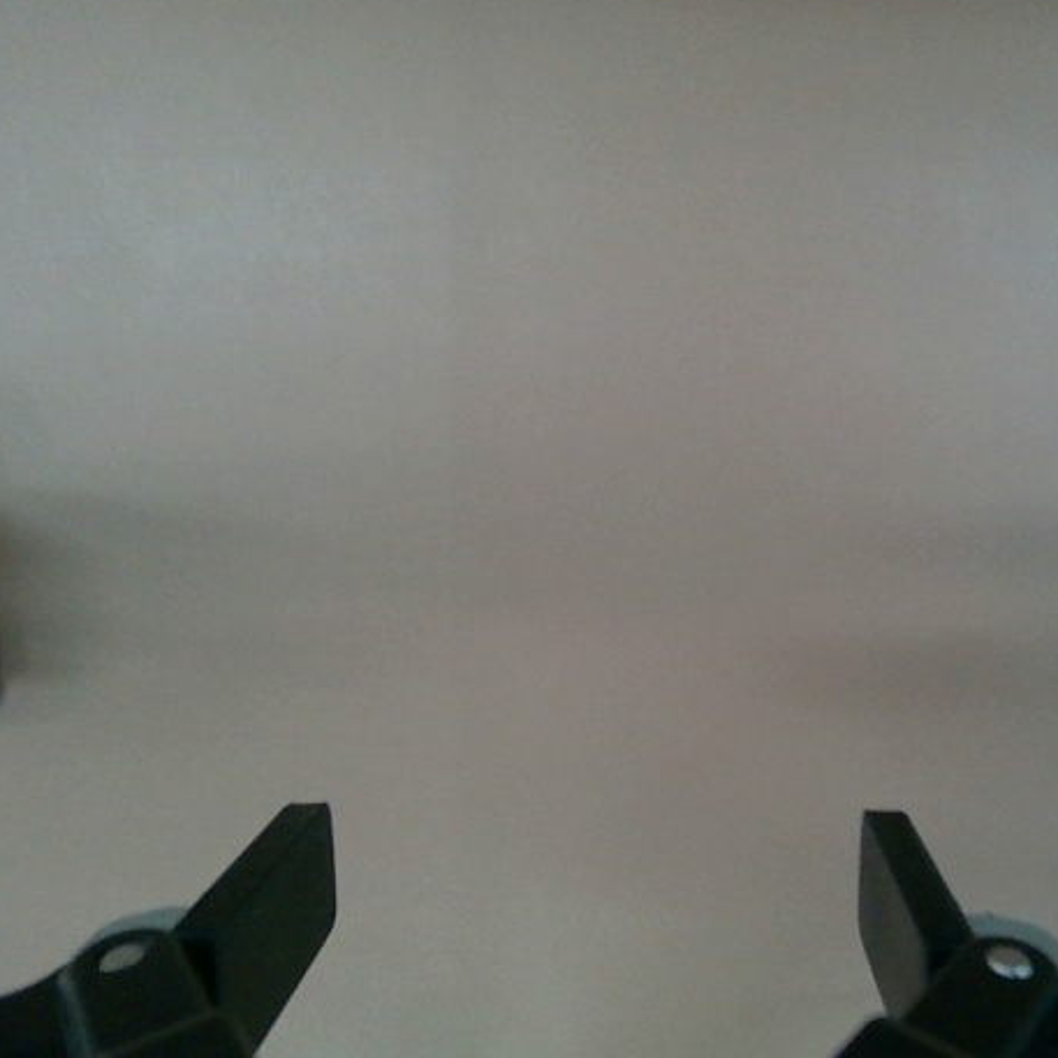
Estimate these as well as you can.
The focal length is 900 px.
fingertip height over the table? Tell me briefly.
I'd estimate 38 cm.

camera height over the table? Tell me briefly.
It's 53 cm up.

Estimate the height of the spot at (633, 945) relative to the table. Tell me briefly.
It's 0 cm up.

